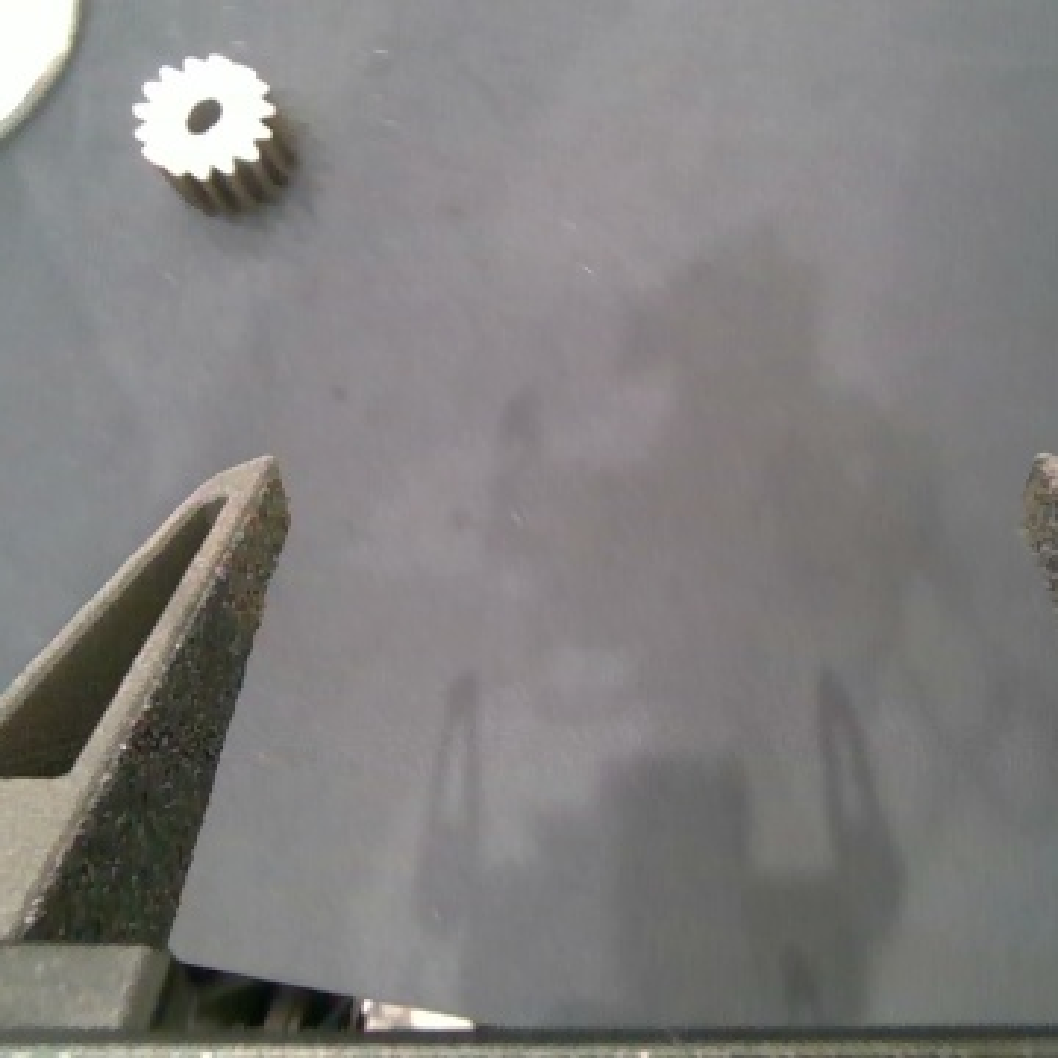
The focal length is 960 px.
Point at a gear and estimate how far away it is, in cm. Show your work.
Pixel: (210, 133)
Edge pixels: (183, 63), (241, 208)
Span in the image = √((241 - 183)² + (208 - 63)²) = 156 px
Real span ≈ 4.7 cm
Distance from the camera = focal length × real span / span in the image = 960 × 4.7 / 156 = 28.9 cm
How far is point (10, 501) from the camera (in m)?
0.295
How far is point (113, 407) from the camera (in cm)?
30.0
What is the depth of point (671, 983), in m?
0.252
